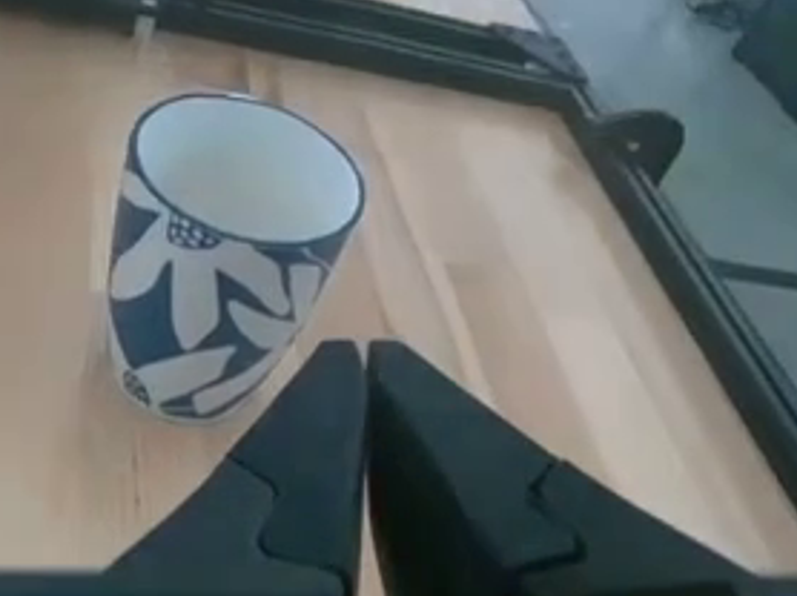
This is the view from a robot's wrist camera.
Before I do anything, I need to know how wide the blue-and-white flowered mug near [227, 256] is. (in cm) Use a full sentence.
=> Width-wise, the blue-and-white flowered mug near [227, 256] comes in at 7.7 centimetres.
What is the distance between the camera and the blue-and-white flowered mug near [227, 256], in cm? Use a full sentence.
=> Measured from the camera, the blue-and-white flowered mug near [227, 256] is 30.2 centimetres away.
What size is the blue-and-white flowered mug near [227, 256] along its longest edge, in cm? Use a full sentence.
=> Along its longest axis, the blue-and-white flowered mug near [227, 256] measures 12.6 centimetres.
